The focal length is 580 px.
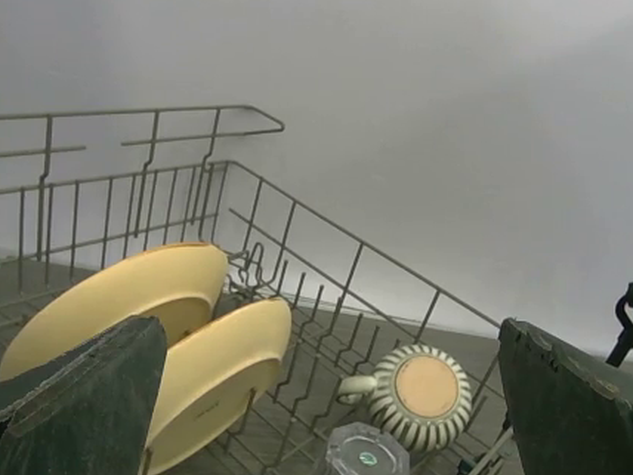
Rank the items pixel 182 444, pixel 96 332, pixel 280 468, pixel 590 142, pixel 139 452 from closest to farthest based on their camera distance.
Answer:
pixel 139 452 < pixel 96 332 < pixel 182 444 < pixel 280 468 < pixel 590 142

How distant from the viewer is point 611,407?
8.6 centimetres

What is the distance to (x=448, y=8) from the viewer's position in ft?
2.276

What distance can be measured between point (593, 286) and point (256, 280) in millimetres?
537

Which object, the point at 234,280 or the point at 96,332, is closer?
the point at 96,332

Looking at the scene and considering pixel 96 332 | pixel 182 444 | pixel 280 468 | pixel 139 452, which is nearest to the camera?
pixel 139 452

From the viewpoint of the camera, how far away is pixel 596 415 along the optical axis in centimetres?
9.1

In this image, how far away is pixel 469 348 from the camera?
0.835m

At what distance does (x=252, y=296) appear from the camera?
757 millimetres

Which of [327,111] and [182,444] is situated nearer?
[182,444]

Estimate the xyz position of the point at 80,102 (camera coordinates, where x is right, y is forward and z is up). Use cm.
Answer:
(-28.0, 70.8, 16.0)

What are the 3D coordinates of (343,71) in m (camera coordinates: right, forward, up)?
(0.034, 0.719, 0.202)

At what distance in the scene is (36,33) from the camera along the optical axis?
66.8 cm

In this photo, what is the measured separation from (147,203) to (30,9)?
0.251 m

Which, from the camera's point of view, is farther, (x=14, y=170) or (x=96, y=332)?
(x=14, y=170)

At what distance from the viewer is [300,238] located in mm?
829

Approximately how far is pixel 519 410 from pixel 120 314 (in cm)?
33.6

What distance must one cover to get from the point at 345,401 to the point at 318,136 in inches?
13.65

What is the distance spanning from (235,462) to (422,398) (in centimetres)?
18.5

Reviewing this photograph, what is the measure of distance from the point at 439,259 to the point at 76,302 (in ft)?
1.906

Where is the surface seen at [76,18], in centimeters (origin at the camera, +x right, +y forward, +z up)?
(-26.7, 66.5, 24.3)

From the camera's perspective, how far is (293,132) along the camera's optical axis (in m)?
0.750

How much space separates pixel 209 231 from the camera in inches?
31.77
